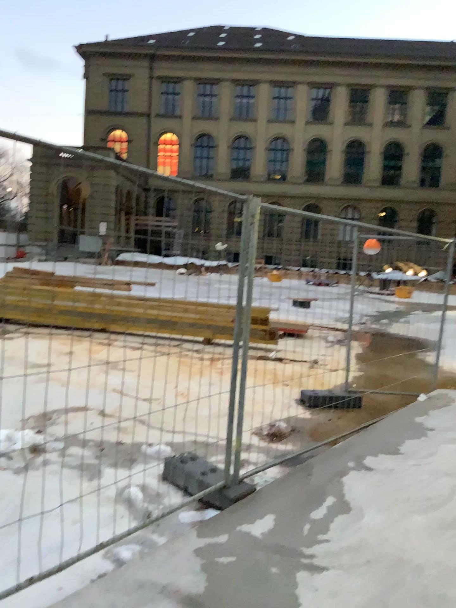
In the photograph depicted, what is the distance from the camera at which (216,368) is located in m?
3.02

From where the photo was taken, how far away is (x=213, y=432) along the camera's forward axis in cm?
308

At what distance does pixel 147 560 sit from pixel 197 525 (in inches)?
15.8

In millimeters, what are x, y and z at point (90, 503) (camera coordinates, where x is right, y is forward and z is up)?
(-827, 3049, -1246)

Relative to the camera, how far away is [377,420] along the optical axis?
462 cm

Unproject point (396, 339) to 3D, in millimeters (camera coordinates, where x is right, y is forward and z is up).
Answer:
(1644, 4895, -410)

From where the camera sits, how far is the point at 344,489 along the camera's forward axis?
329 cm

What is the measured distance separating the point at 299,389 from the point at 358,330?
3.02 ft

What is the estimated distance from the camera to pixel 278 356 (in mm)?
3564

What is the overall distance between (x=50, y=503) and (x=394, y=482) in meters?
2.22

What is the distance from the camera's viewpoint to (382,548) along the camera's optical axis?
2664 millimetres

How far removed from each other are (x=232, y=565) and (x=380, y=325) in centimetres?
277

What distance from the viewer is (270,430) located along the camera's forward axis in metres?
3.60

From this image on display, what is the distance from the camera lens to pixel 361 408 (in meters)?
4.61

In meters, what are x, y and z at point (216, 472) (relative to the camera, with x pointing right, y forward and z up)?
(-0.07, 3.20, -1.11)

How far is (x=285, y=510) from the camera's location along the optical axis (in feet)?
9.88

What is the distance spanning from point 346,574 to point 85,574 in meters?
1.26
